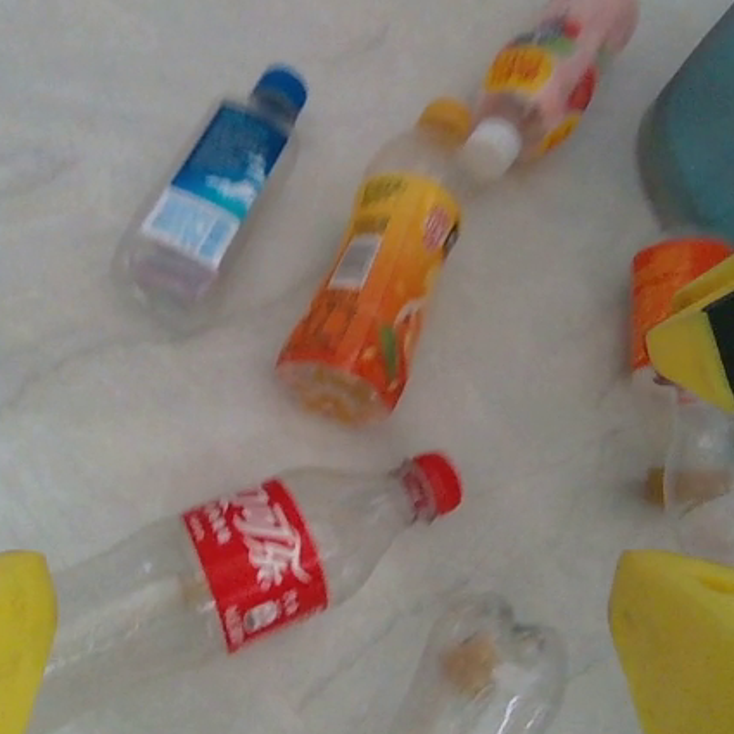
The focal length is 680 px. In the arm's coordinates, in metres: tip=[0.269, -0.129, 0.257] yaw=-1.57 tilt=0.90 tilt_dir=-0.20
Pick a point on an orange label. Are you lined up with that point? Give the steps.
Orange label: pixel (346, 358)
Where the gripper would land if it went straight down: (215, 620)
Offset right in the image ≈ 0.052 m
Offset up in the image ≈ 0.110 m
Image right, in the arm's axes = (cos(yaw), sin(yaw)) = (cos(-1.57), sin(-1.57)) = (0.001, -1.000)
Image up, in the arm's axes = (-sin(yaw), cos(yaw)) = (1.000, 0.001)
Move = offset right × image right + offset up × image up = 0.052 × (0.001, -1.000) + 0.110 × (1.000, 0.001) = (0.110, -0.052) m
New position = tip + move = (0.269, -0.129) + (0.110, -0.052) = (0.379, -0.181) m
Distance to move = √(0.110² + (-0.052)²) = 0.122 m
Lined up (within 0.02 m)? 0.122 ≥ 0.02, so no
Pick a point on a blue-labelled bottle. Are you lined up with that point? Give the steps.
Blue-labelled bottle: pixel (185, 237)
Where the gripper would land if it went straight down: (215, 620)
Offset right in the image ≈ -0.024 m
Offset up in the image ≈ 0.170 m
Image right, in the arm's axes = (cos(yaw), sin(yaw)) = (cos(-1.57), sin(-1.57)) = (0.001, -1.000)
Image up, in the arm's axes = (-sin(yaw), cos(yaw)) = (1.000, 0.001)
Move = offset right × image right + offset up × image up = -0.024 × (0.001, -1.000) + 0.170 × (1.000, 0.001) = (0.170, 0.024) m
New position = tip + move = (0.269, -0.129) + (0.170, 0.024) = (0.439, -0.105) m
Distance to move = √(0.170² + 0.024²) = 0.172 m
Lined up (within 0.02 m)? 0.172 ≥ 0.02, so no
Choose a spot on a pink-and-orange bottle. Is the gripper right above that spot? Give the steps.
Pink-and-orange bottle: pixel (541, 78)
Where the gripper would land if it went straight down: (215, 620)
Offset right in the image ≈ 0.175 m
Offset up in the image ≈ 0.297 m
Image right, in the arm's axes = (cos(yaw), sin(yaw)) = (cos(-1.57), sin(-1.57)) = (0.001, -1.000)
Image up, in the arm's axes = (-sin(yaw), cos(yaw)) = (1.000, 0.001)
Move = offset right × image right + offset up × image up = 0.175 × (0.001, -1.000) + 0.297 × (1.000, 0.001) = (0.297, -0.175) m
New position = tip + move = (0.269, -0.129) + (0.297, -0.175) = (0.566, -0.304) m
Distance to move = √(0.297² + (-0.175)²) = 0.345 m
Lined up (within 0.02 m)? 0.345 ≥ 0.02, so no
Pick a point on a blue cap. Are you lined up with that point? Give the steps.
Blue cap: pixel (280, 82)
Where the gripper would land if it went straight down: (215, 620)
Offset right in the image ≈ 0.022 m
Offset up in the image ≈ 0.286 m
Image right, in the arm's axes = (cos(yaw), sin(yaw)) = (cos(-1.57), sin(-1.57)) = (0.001, -1.000)
Image up, in the arm's axes = (-sin(yaw), cos(yaw)) = (1.000, 0.001)
Move = offset right × image right + offset up × image up = 0.022 × (0.001, -1.000) + 0.286 × (1.000, 0.001) = (0.286, -0.022) m
New position = tip + move = (0.269, -0.129) + (0.286, -0.022) = (0.555, -0.151) m
Distance to move = √(0.286² + (-0.022)²) = 0.287 m
Lined up (within 0.02 m)? 0.287 ≥ 0.02, so no
